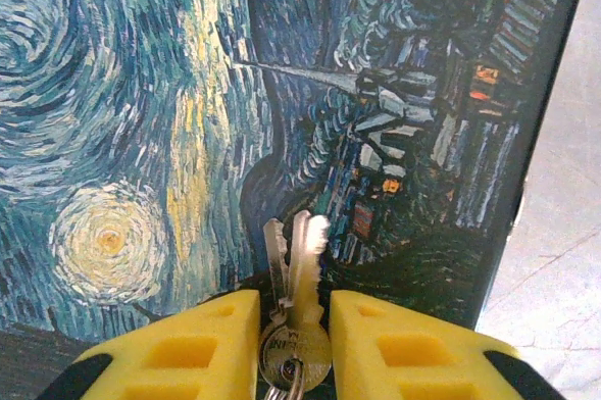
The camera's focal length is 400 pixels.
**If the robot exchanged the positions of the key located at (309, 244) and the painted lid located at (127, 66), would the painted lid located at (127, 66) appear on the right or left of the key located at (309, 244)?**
right

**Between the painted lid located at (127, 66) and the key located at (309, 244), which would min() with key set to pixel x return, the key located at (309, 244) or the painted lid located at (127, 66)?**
the painted lid

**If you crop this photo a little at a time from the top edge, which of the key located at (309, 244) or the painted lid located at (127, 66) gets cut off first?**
the painted lid

